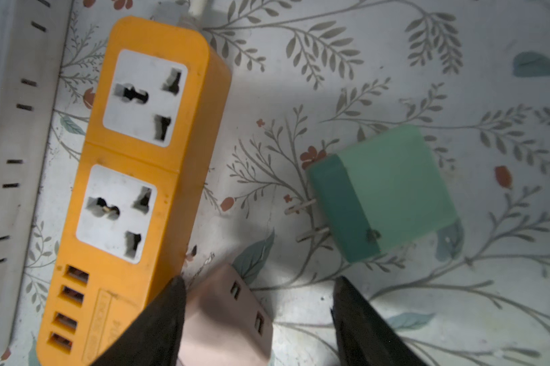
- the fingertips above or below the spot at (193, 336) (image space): above
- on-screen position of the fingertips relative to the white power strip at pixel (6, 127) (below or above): below
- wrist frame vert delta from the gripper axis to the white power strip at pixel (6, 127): 0.049 m up
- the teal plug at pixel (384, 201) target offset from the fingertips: 0.047 m right; 0.035 m up; 0.010 m forward
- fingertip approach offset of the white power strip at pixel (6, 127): 0.051 m
